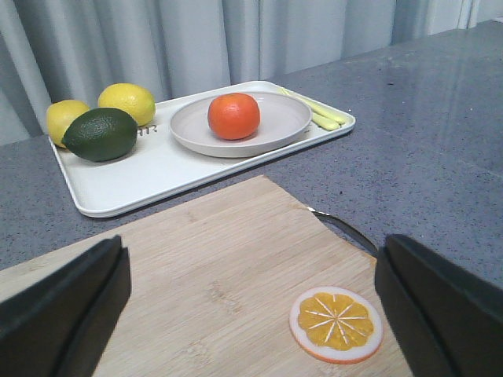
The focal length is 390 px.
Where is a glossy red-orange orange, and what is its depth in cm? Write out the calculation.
Position in the image: (233, 111)
Edges: (207, 116), (259, 116)
Size in pixels = 259 - 207 = 52 px
Physical size ≈ 6.8 cm
Distance = focal length × physical size / size in pixels = 390 × 6.8 / 52 = 51.0 cm
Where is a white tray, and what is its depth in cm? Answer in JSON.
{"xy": [161, 169], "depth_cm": 46.7}
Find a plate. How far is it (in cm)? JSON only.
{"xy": [285, 117], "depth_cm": 59.3}
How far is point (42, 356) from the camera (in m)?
0.073
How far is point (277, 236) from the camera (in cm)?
33.2
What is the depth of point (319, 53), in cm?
85.1
